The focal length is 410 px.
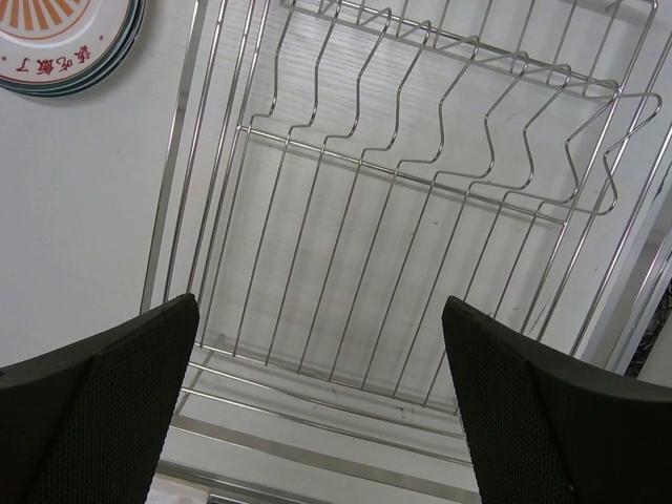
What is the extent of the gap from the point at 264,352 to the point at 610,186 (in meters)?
0.34

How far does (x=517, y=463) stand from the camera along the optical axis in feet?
0.29

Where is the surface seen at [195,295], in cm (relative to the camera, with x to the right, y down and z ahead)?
(-13.2, 3.5, 38.7)

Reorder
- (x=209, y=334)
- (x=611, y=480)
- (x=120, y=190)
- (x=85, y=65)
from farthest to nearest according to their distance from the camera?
(x=209, y=334), (x=120, y=190), (x=85, y=65), (x=611, y=480)

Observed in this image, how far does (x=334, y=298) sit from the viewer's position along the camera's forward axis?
1.255 feet

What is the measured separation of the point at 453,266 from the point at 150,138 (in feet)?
0.95

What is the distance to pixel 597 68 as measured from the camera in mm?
329

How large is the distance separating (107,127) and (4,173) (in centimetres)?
10.7

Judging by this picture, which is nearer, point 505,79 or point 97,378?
point 97,378

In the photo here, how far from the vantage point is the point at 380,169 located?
1.154ft

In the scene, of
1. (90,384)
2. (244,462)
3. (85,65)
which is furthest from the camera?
(244,462)

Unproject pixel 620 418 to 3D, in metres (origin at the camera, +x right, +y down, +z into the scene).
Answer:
(0.039, 0.022, 0.056)

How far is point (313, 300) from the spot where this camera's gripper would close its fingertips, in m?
0.24

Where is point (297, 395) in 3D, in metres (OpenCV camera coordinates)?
(-0.038, 0.135, 0.405)

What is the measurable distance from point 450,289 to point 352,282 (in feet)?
0.30

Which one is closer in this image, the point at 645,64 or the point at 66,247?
the point at 645,64

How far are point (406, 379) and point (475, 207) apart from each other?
17.5 cm

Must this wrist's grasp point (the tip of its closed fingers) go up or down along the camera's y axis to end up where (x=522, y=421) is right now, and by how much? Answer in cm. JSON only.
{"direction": "down", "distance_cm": 1.8}

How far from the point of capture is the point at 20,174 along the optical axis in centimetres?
36.5

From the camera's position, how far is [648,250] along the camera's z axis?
37.6 centimetres

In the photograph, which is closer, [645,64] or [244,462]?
[645,64]

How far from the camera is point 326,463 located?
0.961 feet

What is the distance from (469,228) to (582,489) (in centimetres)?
31.1

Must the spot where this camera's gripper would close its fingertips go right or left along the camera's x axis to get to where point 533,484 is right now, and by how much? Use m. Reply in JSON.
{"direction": "right", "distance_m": 0.046}

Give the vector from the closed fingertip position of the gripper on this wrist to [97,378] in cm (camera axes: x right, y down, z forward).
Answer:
(-4.5, 0.9, -6.3)

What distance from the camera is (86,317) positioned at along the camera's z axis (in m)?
0.40

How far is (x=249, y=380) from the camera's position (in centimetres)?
40.5
